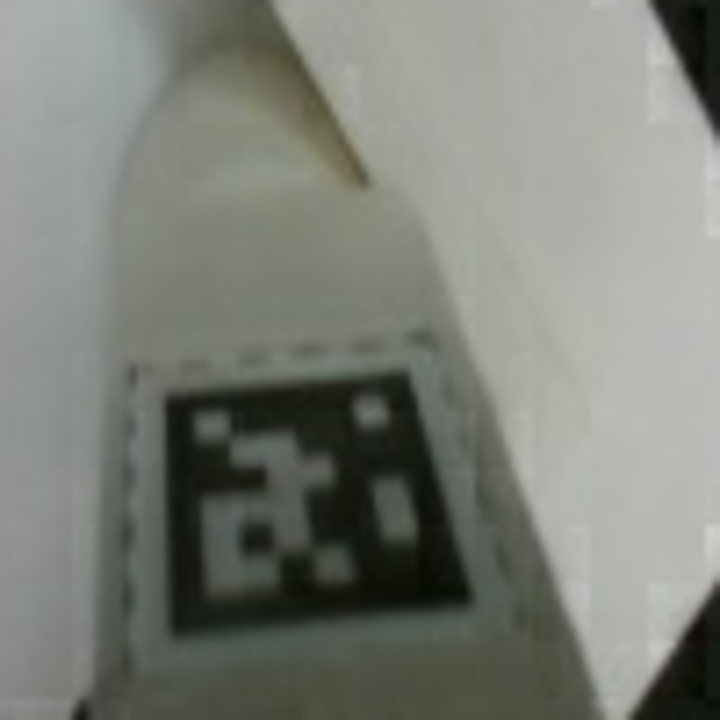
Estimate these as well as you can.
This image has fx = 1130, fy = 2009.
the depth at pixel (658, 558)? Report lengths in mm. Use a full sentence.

The z-distance from the camera to pixel (658, 558) is 133 millimeters.

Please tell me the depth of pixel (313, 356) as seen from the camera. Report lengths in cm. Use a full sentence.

Looking through the camera, pixel (313, 356) is about 8.9 centimeters away.

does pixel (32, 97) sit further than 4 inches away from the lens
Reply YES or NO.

YES.

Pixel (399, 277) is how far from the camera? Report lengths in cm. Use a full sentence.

Pixel (399, 277) has a depth from the camera of 9.6 centimeters.

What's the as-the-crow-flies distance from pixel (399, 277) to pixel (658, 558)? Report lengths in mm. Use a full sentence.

Going straight from pixel (399, 277) to pixel (658, 558) covers 50 millimeters.

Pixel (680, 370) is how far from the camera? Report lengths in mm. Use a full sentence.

Seen from the camera, pixel (680, 370) lies at a depth of 128 millimeters.

